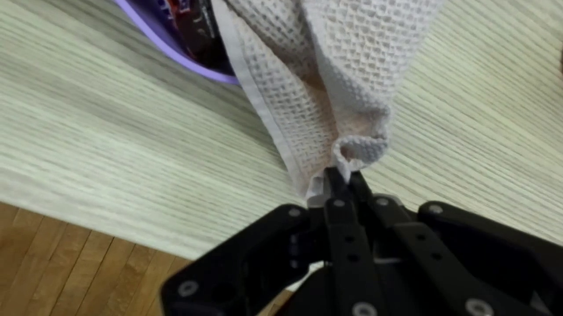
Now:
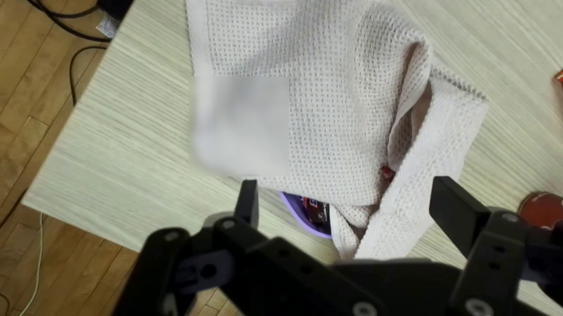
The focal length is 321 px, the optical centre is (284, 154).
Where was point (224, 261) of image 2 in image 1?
on the gripper
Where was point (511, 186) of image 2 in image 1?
[549, 13]
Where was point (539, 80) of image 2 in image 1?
out of view
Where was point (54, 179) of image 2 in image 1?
out of view
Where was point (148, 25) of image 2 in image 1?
out of view
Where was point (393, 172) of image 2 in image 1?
out of view
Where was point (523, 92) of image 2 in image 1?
out of view
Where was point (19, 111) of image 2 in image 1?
out of view
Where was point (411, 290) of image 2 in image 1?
on the gripper
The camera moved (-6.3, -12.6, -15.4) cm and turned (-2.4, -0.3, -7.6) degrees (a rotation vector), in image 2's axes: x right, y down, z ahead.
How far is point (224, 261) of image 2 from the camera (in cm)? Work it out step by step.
Match in image 1: it moves with the camera, so can't triangulate
Depth by eye ≈ 10.5 cm
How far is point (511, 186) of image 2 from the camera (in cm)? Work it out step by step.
Match in image 1: (549, 13)
Lens distortion: small
Corrected for the turn = (549, 13) rotated by (2.4, 0.3, 7.6) degrees = (574, 34)
Disparity in y = 34 − 186 = -152 px
Pixels from centre = 34 − 154 = -120 px
Depth = (focal length × move down − pixels from centre × move ahead) ÷ disparity = (321 × (-12.6) − (-120) × (-15.4)) ÷ (-152) = (-4044.6 − 1848) ÷ (-152) = -5892.6 ÷ (-152) = 38.8 cm
